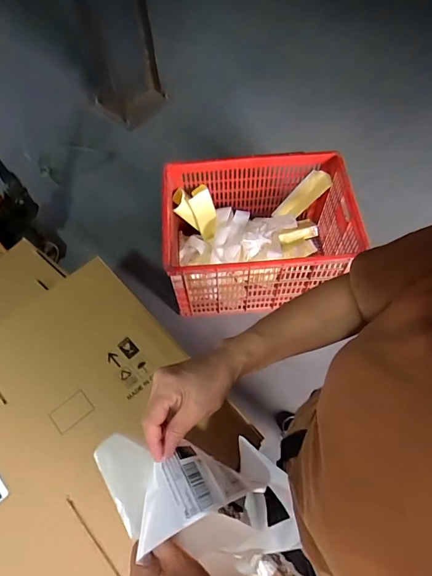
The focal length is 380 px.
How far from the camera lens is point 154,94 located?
7.120ft

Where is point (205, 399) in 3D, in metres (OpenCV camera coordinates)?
(-0.011, 0.116, 0.400)

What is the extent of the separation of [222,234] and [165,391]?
1180 millimetres

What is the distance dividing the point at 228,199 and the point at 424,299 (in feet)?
4.461

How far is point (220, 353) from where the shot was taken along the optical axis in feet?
1.414

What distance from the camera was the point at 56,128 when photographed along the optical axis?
1821 mm

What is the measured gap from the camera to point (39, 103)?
1.747m

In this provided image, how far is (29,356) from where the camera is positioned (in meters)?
0.658

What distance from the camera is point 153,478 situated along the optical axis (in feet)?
1.256

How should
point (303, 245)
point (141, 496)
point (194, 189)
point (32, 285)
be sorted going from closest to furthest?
point (141, 496), point (32, 285), point (194, 189), point (303, 245)

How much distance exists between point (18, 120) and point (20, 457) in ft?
5.375

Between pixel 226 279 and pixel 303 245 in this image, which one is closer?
pixel 226 279

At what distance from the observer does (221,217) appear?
5.276 feet

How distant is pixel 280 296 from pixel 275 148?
114.3 cm

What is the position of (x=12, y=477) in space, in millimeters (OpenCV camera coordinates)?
(-302, 280, 567)

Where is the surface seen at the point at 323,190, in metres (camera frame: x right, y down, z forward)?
(0.441, -0.401, 1.573)

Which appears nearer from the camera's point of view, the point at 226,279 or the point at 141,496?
the point at 141,496

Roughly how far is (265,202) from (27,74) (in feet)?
4.366

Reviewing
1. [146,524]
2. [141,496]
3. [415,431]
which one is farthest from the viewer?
[141,496]

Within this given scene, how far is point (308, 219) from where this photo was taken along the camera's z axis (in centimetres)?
177.3

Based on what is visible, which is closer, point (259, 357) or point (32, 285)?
point (259, 357)

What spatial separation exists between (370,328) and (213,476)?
0.235 metres

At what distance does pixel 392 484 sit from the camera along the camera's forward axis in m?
0.254
